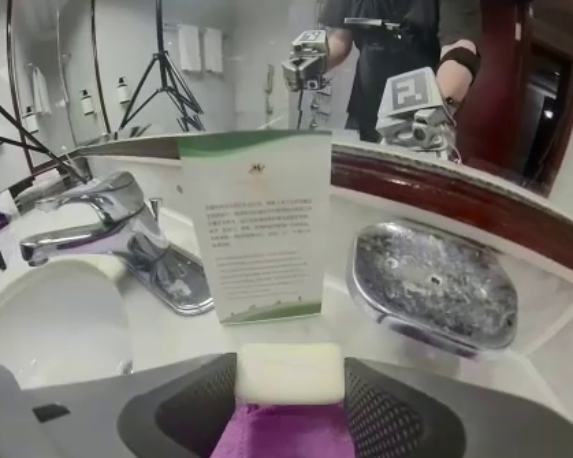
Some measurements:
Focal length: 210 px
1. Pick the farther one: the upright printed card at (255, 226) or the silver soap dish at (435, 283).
the upright printed card
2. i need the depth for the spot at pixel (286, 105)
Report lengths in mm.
1611 mm
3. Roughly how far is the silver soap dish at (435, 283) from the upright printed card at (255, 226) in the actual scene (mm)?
116 mm
